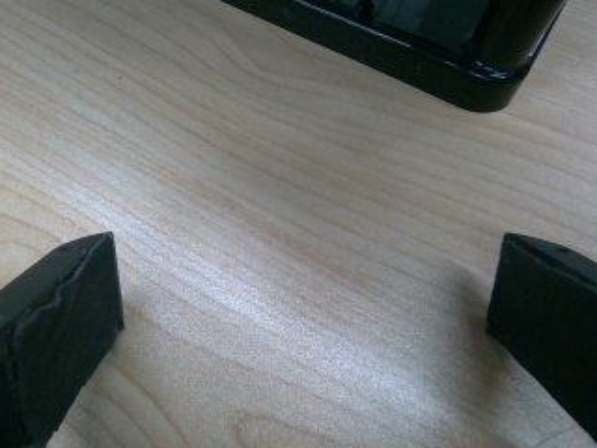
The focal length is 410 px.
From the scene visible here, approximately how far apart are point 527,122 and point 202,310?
11.2 centimetres

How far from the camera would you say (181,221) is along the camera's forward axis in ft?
0.349

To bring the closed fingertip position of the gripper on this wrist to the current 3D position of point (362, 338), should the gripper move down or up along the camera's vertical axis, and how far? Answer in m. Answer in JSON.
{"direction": "down", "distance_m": 0.020}

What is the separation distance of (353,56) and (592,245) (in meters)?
0.089

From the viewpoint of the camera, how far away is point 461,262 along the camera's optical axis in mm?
106

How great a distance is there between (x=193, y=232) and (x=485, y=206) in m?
0.080

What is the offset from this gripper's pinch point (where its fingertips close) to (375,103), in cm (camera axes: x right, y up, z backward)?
(2.3, 4.4, -1.7)

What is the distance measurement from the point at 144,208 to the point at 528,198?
0.346 feet

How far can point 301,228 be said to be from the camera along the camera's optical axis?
10.7 centimetres

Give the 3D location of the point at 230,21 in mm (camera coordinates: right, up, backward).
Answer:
(-25, 74, -146)

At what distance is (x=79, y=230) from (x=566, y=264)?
10.8cm

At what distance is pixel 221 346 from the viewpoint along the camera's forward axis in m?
0.092

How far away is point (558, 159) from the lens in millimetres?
123

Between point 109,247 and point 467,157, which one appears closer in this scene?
point 109,247

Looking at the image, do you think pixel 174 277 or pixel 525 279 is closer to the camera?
pixel 525 279

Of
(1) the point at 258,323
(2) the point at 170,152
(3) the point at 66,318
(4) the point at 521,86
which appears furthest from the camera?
(4) the point at 521,86

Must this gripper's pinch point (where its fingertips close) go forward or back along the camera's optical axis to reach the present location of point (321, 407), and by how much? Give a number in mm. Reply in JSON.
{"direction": "back", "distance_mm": 25}

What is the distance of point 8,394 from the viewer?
52 mm

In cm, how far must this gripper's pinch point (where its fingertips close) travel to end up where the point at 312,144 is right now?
3.1

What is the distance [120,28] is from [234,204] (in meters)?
0.086

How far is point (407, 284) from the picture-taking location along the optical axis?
0.102 metres

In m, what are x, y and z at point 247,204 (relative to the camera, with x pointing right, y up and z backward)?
(-0.014, 0.005, -0.110)

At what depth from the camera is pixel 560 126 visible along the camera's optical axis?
130 mm

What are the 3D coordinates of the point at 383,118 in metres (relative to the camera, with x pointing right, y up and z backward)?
(0.026, 0.033, -0.127)

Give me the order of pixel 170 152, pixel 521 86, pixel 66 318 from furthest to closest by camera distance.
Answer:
pixel 521 86, pixel 170 152, pixel 66 318

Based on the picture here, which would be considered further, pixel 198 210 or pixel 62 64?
pixel 62 64

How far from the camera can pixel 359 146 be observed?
12.1 cm
